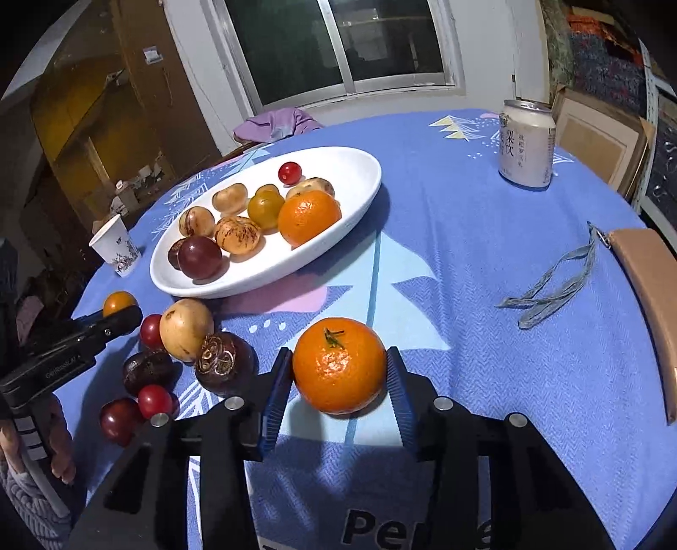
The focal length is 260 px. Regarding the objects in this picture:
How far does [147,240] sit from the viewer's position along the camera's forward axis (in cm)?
37.8

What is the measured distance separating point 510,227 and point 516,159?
0.09 metres

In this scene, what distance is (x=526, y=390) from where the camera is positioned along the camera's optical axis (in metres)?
0.10

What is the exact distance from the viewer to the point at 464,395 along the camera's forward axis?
108 millimetres

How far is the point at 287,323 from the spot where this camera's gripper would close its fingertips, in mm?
55

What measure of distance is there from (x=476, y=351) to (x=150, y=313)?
29.0 cm

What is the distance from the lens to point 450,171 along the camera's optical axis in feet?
0.85

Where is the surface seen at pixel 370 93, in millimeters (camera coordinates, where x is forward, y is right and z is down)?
(1046, 153, -993)

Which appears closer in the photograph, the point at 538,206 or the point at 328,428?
the point at 328,428

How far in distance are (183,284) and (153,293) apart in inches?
3.17

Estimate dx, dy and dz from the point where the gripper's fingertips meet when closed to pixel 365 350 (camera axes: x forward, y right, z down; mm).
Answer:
(-24, 9, -11)

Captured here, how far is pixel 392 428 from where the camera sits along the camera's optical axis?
0.11 m

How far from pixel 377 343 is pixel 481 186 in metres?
0.22

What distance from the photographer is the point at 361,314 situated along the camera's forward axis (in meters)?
0.16

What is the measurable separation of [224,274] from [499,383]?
215 millimetres

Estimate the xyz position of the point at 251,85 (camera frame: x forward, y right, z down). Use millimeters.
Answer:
(1082, -500, -1152)

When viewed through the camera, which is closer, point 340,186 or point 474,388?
point 474,388

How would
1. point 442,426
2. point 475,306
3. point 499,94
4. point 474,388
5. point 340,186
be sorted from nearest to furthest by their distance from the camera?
1. point 442,426
2. point 474,388
3. point 475,306
4. point 340,186
5. point 499,94

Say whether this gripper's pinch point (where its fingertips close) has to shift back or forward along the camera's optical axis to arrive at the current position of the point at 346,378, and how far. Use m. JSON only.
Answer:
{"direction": "back", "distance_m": 0.030}

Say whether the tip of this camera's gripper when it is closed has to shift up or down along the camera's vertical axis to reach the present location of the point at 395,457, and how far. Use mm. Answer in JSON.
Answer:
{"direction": "down", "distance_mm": 40}

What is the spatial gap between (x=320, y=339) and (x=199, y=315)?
10.2 centimetres

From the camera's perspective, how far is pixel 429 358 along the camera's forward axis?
0.13 meters

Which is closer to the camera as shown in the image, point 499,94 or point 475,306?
point 475,306

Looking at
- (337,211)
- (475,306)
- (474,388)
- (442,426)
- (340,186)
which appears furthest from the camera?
(340,186)

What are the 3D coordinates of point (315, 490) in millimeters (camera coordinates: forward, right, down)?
(96, -12, 95)

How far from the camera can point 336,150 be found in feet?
0.95

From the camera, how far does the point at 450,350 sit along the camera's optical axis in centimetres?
12.7
